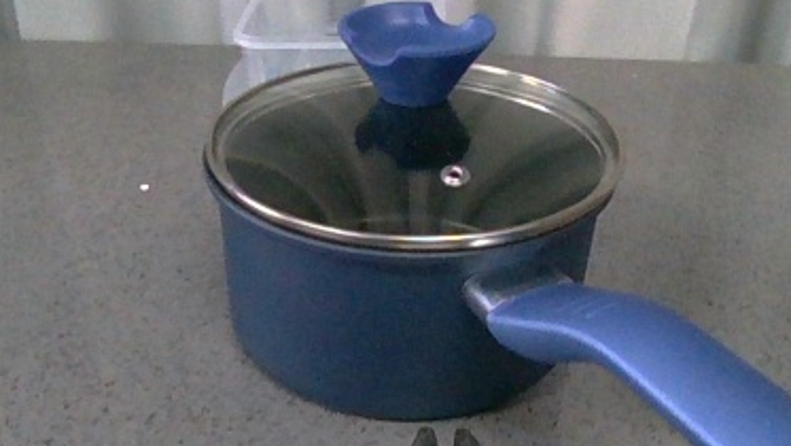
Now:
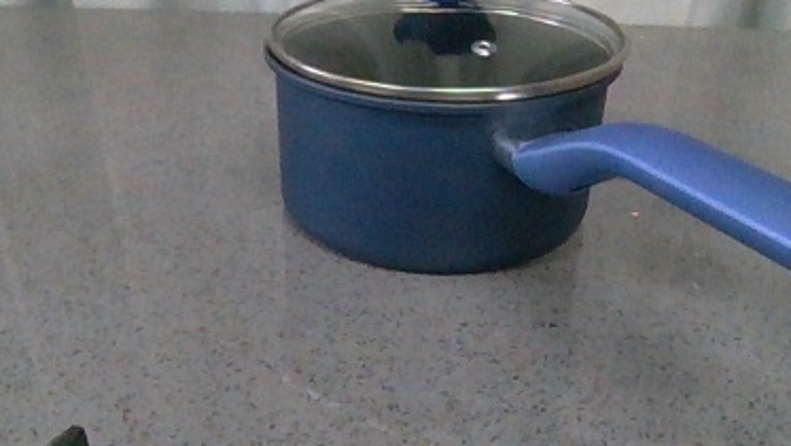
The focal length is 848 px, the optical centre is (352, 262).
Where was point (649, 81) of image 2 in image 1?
[643, 137]
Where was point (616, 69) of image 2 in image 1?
[607, 195]
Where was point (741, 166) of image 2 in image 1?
[764, 388]
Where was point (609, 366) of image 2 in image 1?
out of view
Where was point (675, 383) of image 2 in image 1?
out of view
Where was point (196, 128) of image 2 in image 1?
[141, 207]
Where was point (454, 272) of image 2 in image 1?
[423, 418]
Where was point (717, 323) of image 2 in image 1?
out of view
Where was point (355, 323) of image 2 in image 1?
out of view
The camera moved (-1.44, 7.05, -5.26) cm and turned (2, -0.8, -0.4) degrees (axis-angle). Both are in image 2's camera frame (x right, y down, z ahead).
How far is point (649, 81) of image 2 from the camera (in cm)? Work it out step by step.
Same point in image 1: (643, 137)
Lens distortion: small
With the camera's turn undone = (643, 137) rotated by (-2, 0.8, 0.4) degrees = (656, 169)
Shift in y = 169 - 81 = 88 px
Pixels from centre = 169 - 262 = -93 px
Depth = (focal length * move down - pixels from centre * move ahead) / shift = (848 * 7.05 - (-93) * (-5.26)) / 88 = (5978.4 - 489.18) / 88 = 5489.22 / 88 = 62.4 cm
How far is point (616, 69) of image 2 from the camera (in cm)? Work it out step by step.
Same point in image 1: (607, 195)
Lens distortion: small
With the camera's turn undone = (607, 195) rotated by (-2, 0.8, 0.4) degrees = (620, 226)
Shift in y = 226 - 69 = 157 px
Pixels from centre = 226 - 262 = -36 px
Depth = (focal length * move down - pixels from centre * move ahead) / shift = (848 * 7.05 - (-36) * (-5.26)) / 157 = (5978.4 - 189.36) / 157 = 5789.04 / 157 = 36.9 cm
